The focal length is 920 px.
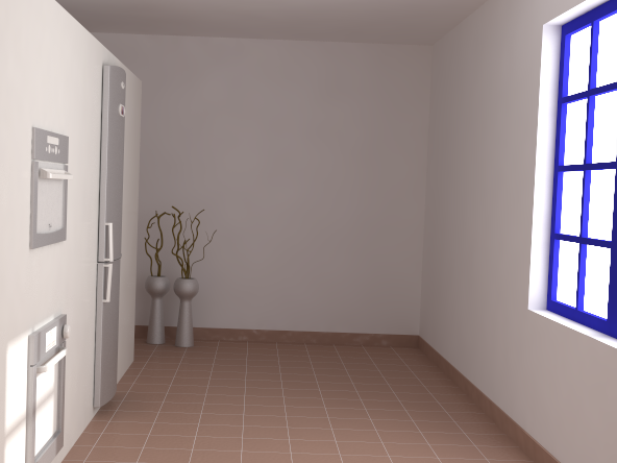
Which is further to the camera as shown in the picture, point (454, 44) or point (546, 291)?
point (454, 44)

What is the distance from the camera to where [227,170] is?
7.62m

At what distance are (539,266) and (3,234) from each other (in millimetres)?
2781

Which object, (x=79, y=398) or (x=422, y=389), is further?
(x=422, y=389)

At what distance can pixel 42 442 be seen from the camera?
12.1 ft

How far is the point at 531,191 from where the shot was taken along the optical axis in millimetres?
4789

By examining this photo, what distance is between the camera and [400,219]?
25.3 ft

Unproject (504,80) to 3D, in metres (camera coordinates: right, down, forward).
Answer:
(1.13, -0.86, 5.37)

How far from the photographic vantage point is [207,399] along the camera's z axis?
5497 mm

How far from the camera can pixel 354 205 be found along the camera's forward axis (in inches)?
303

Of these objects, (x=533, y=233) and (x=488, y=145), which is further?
(x=488, y=145)

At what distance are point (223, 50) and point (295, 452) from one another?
406 centimetres

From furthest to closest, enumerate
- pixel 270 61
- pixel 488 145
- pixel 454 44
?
pixel 270 61 > pixel 454 44 > pixel 488 145

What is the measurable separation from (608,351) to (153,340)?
14.4 feet

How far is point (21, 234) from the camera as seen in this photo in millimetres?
3280

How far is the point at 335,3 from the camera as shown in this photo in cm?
608

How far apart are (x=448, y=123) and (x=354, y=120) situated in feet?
3.32

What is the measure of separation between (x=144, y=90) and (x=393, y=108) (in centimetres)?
206

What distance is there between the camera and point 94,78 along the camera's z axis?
15.2 feet

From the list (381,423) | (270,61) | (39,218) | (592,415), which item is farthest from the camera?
(270,61)

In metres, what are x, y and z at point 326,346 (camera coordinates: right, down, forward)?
(0.15, 0.94, 7.58)

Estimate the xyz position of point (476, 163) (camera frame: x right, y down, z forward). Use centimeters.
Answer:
(107, -44, 598)

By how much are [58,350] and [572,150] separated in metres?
2.70
